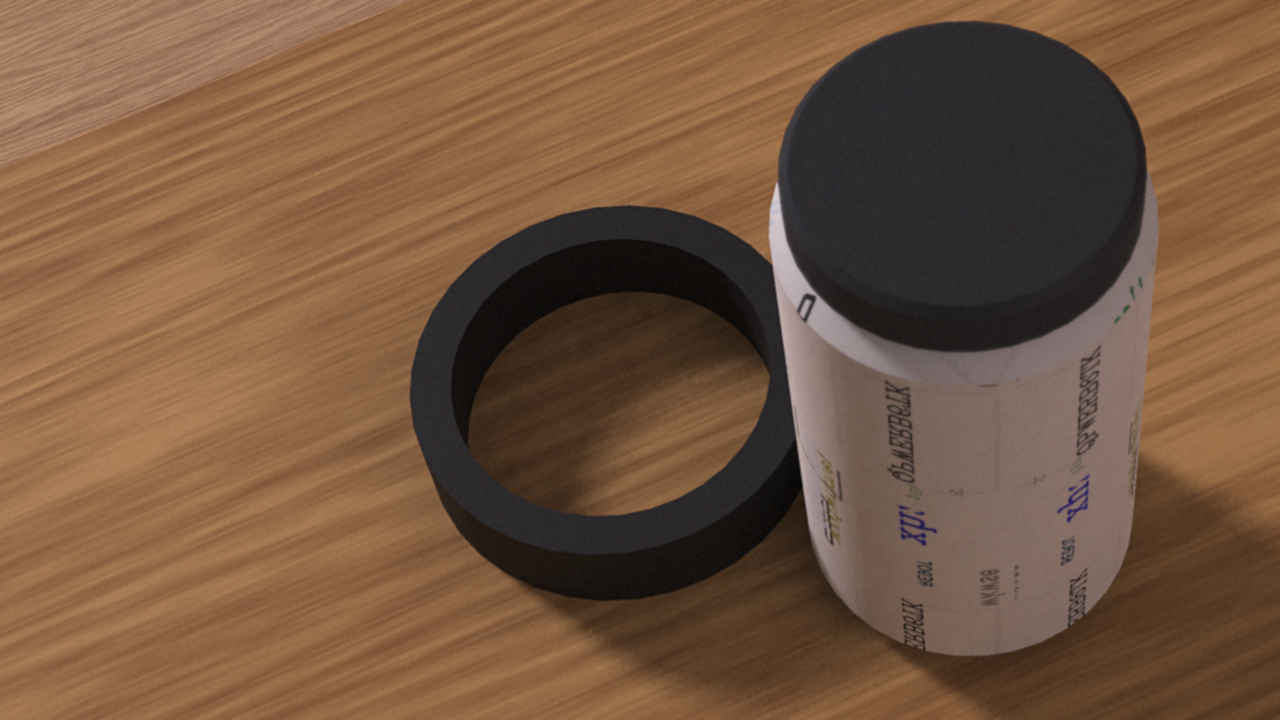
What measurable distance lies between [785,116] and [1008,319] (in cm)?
21.5

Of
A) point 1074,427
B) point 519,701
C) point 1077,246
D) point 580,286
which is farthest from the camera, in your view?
point 580,286

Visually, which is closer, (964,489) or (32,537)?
(964,489)

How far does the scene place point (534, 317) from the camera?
25.66 inches

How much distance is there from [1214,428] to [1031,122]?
153mm

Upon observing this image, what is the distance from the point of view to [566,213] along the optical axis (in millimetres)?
640

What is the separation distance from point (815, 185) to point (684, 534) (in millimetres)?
128

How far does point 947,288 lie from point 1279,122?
8.60 inches

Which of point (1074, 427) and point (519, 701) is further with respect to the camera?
point (519, 701)

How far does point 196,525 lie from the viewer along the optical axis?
0.635 metres

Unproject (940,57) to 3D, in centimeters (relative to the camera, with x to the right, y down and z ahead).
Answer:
(5.8, -5.8, 49.9)

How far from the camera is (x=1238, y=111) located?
661 mm

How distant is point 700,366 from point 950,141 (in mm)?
164

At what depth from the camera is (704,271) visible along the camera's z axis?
2.078 ft

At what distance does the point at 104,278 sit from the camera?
67.6 centimetres

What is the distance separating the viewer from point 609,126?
0.682m

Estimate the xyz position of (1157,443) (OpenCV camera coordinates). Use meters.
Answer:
(0.122, 0.020, 0.615)

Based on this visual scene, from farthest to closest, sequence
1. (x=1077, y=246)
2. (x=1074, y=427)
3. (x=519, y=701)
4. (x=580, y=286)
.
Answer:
(x=580, y=286), (x=519, y=701), (x=1074, y=427), (x=1077, y=246)

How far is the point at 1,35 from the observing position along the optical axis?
1949 millimetres

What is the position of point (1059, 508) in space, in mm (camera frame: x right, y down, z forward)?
(86, 30, 535)

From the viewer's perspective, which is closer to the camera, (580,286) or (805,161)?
(805,161)

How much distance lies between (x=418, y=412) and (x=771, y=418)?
84mm

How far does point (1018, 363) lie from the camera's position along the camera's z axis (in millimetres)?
483
